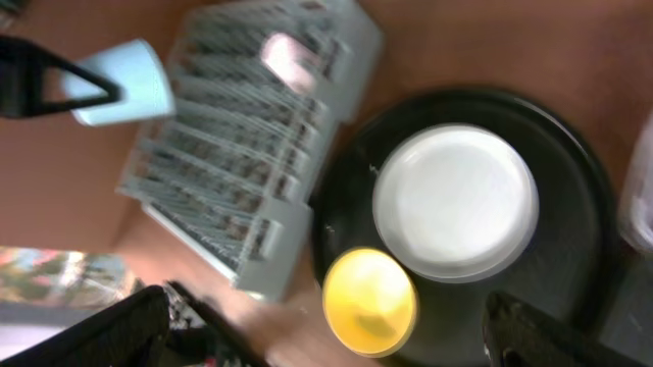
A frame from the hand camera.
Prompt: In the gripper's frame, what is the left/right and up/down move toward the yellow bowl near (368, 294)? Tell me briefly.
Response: It's 5.9 cm to the right and 25.1 cm down.

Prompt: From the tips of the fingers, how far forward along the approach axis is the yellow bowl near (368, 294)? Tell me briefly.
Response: Around 27.2 cm to go.

